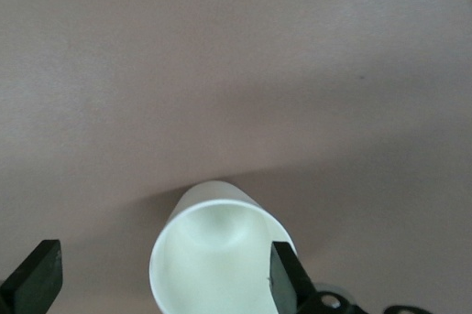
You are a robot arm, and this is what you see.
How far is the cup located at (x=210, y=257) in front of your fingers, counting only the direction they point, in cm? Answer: 9.0 centimeters
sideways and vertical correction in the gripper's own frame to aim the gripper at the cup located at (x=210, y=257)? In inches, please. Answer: 1.0 inches right, 1.6 inches down
